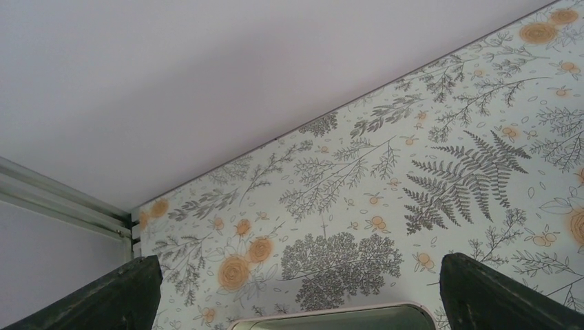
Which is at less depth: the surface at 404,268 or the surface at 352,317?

The surface at 352,317

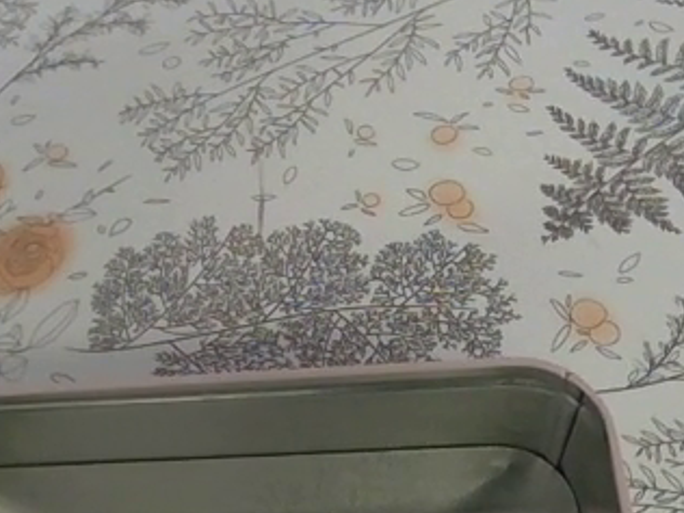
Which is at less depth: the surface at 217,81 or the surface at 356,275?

The surface at 356,275

